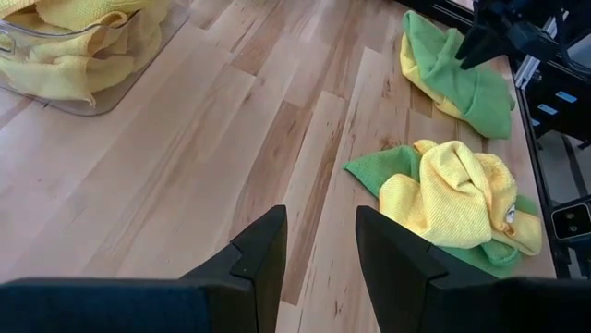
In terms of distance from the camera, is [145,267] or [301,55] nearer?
[145,267]

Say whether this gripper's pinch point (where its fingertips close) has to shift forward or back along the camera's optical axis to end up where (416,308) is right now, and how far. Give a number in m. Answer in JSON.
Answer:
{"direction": "back", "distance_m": 0.046}

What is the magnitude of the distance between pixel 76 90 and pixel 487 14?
1.712ft

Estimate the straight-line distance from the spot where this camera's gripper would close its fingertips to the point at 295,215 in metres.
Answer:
0.210

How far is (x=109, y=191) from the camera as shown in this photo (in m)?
0.274

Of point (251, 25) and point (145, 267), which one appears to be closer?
point (145, 267)

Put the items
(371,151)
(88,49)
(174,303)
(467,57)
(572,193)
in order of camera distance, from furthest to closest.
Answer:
(572,193) → (467,57) → (371,151) → (88,49) → (174,303)

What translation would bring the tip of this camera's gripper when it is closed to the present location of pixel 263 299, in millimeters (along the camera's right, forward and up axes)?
(-18, -44, -10)

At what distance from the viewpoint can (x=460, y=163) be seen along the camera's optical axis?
0.331 m

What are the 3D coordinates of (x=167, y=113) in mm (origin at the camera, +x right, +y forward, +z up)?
(-145, 333, 62)

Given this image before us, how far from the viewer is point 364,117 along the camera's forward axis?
42.1 cm

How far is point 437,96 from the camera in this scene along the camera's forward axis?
472 millimetres

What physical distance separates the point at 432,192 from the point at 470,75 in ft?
0.954

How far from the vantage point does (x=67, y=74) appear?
25.5 cm

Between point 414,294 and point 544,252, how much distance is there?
45.1 centimetres

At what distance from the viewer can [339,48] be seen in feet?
1.593

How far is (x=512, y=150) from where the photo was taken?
19.04 inches

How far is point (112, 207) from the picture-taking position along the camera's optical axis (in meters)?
0.268

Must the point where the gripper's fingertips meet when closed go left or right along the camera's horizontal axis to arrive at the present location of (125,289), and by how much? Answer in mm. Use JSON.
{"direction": "left", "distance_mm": 30}

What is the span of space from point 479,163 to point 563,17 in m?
0.483

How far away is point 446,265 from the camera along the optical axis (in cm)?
6.4

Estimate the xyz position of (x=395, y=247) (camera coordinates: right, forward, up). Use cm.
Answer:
(2.4, 7.3, -1.9)

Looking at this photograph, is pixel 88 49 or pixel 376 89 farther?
pixel 376 89

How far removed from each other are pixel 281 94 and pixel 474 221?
26.9 cm

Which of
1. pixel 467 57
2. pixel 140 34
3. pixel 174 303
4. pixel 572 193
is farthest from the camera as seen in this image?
pixel 572 193

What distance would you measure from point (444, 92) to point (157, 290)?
510mm

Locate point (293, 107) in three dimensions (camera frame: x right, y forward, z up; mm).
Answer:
(-6, 391, 80)
